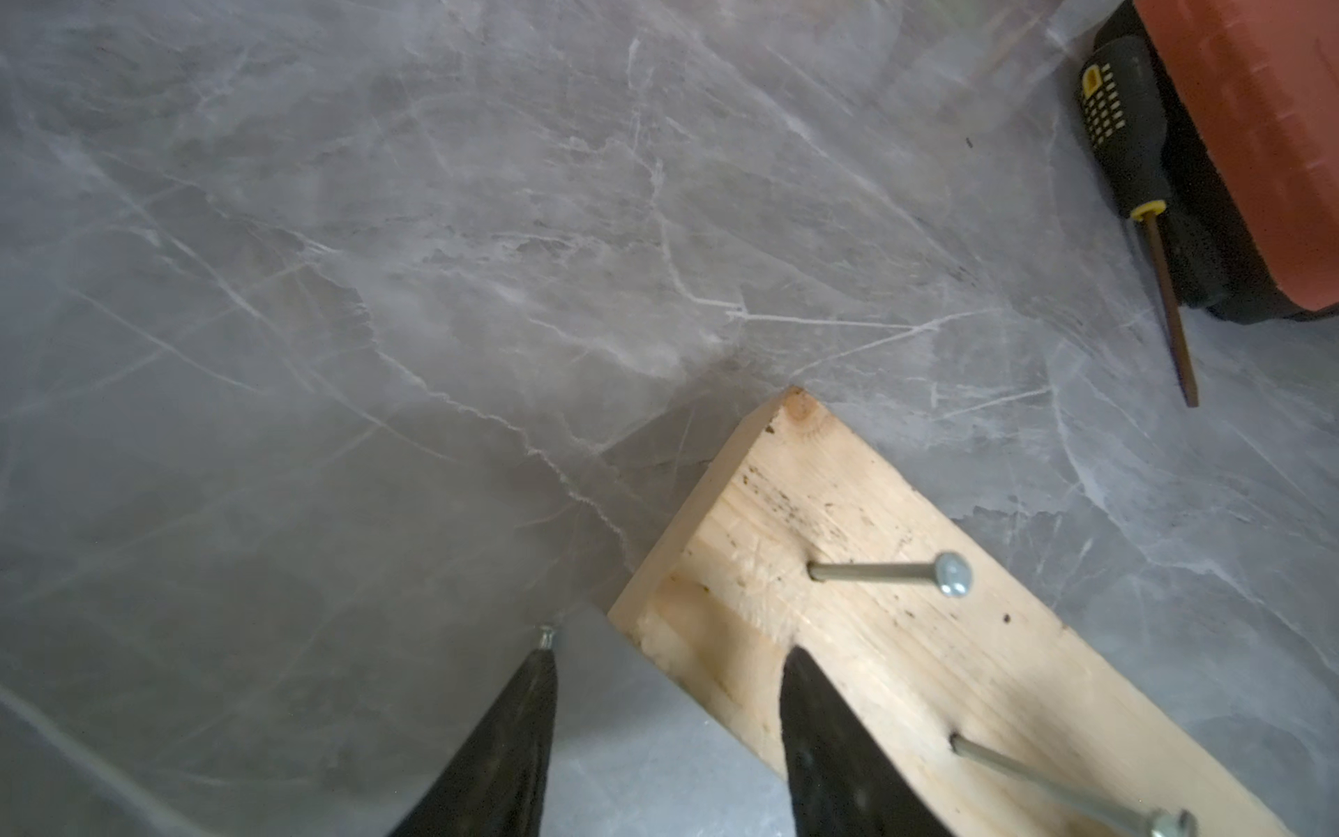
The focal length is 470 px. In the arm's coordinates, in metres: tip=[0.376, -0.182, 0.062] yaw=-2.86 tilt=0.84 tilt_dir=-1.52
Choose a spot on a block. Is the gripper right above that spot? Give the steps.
Block: pixel (869, 653)
Where the gripper would land: (655, 671)
Offset right in the picture ≈ 0.056 m
Offset up in the picture ≈ 0.002 m
Picture right, in the arm's axes = (cos(yaw), sin(yaw)) = (cos(-2.86), sin(-2.86)) = (-0.961, -0.278)
Picture up, in the arm's axes = (-sin(yaw), cos(yaw)) = (0.278, -0.961)
Move = offset right × picture right + offset up × picture up = 0.056 × (-0.961, -0.278) + 0.002 × (0.278, -0.961) = (-0.053, -0.017) m
New position = tip + move = (0.376, -0.182) + (-0.053, -0.017) = (0.323, -0.199) m
Distance to move = √((-0.053)² + (-0.017)²) = 0.056 m
Lined up (within 0.02 m)? 0.056 ≥ 0.02, so no
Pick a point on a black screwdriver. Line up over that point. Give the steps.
Black screwdriver: pixel (1130, 123)
Where the gripper would land: (655, 671)
Offset right in the picture ≈ 0.259 m
Offset up in the picture ≈ 0.235 m
Picture right, in the arm's axes = (cos(yaw), sin(yaw)) = (cos(-2.86), sin(-2.86)) = (-0.961, -0.278)
Picture up, in the arm's axes = (-sin(yaw), cos(yaw)) = (0.278, -0.961)
Move = offset right × picture right + offset up × picture up = 0.259 × (-0.961, -0.278) + 0.235 × (0.278, -0.961) = (-0.184, -0.298) m
New position = tip + move = (0.376, -0.182) + (-0.184, -0.298) = (0.192, -0.480) m
Distance to move = √((-0.184)² + (-0.298)²) = 0.350 m
Already lined up (within 0.02 m)? 0.350 ≥ 0.02, so no
